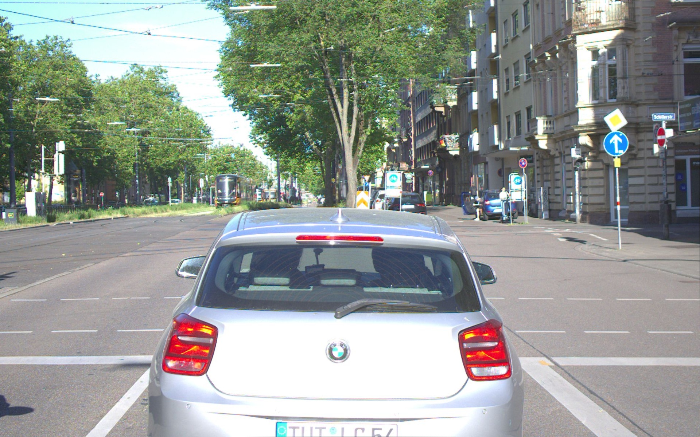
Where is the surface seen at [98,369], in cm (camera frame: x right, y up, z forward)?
(-210, -131, 1053)

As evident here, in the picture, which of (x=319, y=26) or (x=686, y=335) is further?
(x=319, y=26)

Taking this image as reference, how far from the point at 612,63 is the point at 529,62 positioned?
18834mm

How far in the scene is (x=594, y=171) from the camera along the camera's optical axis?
51.7 meters

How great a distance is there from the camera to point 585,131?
52958 millimetres

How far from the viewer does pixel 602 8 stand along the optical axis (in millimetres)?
50527

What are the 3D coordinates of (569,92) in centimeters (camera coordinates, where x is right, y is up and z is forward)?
(1019, 554, 5734)

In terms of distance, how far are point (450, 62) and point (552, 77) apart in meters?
8.17

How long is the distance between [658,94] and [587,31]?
3757 mm

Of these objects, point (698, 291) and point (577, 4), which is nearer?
point (698, 291)

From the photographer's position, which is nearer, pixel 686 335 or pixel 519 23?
pixel 686 335

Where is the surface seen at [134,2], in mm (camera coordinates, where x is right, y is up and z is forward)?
(-7344, 7233, 42998)

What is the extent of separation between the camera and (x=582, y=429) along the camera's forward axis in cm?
807

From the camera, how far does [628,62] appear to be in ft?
161

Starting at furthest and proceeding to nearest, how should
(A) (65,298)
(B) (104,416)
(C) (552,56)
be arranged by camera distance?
(C) (552,56) → (A) (65,298) → (B) (104,416)

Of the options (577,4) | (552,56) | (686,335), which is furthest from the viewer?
(552,56)

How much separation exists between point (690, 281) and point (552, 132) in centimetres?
3745

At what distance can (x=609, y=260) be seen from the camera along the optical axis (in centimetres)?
2676

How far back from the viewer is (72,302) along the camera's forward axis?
658 inches

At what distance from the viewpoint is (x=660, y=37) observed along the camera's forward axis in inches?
1932

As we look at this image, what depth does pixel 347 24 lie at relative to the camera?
6318cm

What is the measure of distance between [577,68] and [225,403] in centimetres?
5107

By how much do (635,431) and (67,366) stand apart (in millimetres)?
5036
